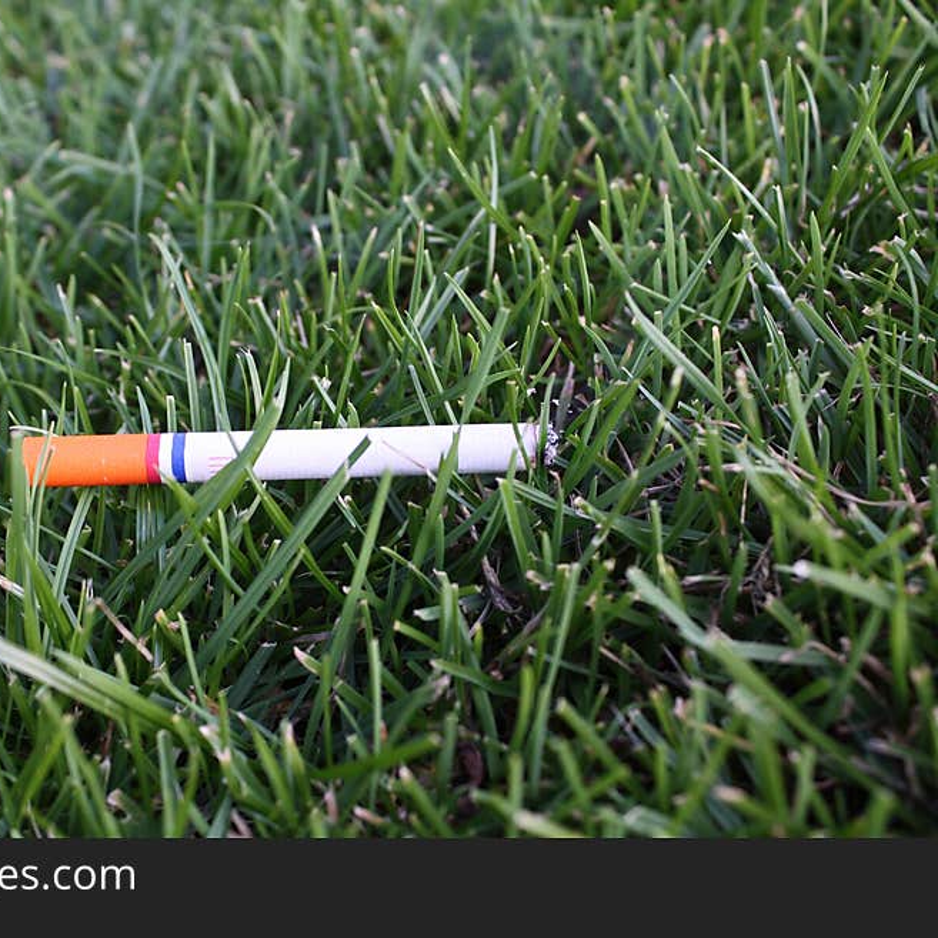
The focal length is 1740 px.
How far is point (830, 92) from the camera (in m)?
0.33
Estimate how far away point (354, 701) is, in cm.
25.1
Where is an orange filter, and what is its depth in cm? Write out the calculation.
Pixel: (94, 459)
Edges: (22, 459), (156, 460)
Apparent size = √((156 - 22)² + (460 - 459)²) = 134 px
True size ≈ 2.1 cm
Distance from the camera = focal length × true size / apparent size = 1740 × 2.1 / 134 = 27.3 cm
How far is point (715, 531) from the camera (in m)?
0.26
